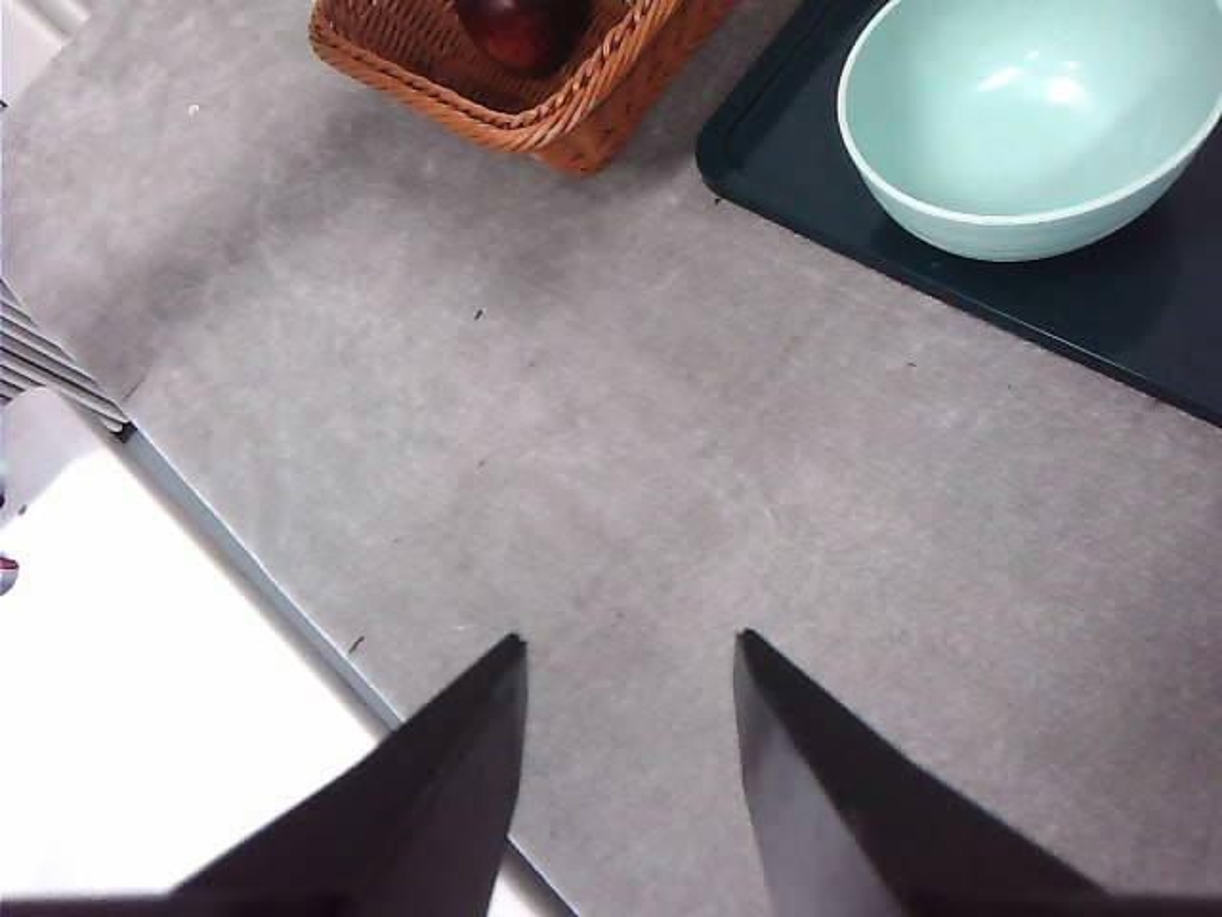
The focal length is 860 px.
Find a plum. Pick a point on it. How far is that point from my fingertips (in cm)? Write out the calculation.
Where the fingertips would meet: at (633, 662), depth ≈ 12.3 cm
Plum: at (520, 29), depth ≈ 40.8 cm
Ahead = object depth − fingertip depth = 40.8 − 12.3 = 28.5 cm
Right of the fingertips ≈ -5.1 cm
Down from the fingertips ≈ -23.1 cm
Distance = √(ahead² + right² + down²) = √(28.5² + (-5.1)² + (-23.1)²) = 37.0 cm
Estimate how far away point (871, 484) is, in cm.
30.9
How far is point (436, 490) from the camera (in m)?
0.374
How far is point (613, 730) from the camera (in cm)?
30.7
